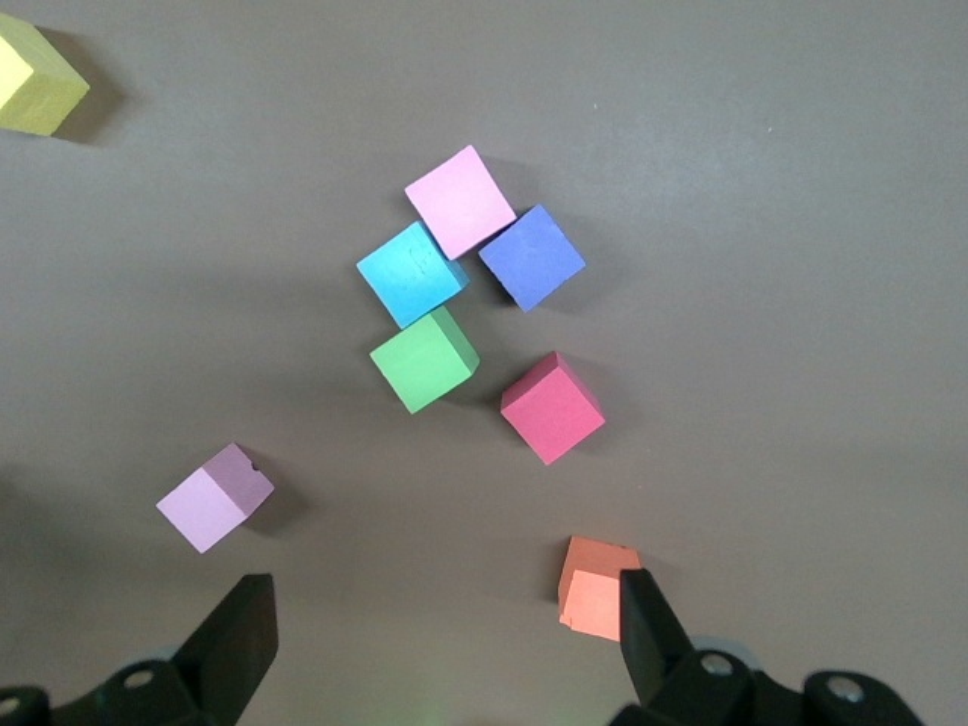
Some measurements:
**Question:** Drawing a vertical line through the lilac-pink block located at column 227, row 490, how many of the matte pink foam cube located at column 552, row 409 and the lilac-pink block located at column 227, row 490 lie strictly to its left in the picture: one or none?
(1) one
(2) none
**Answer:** 2

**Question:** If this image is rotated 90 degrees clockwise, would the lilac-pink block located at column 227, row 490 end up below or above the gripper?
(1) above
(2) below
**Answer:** 1

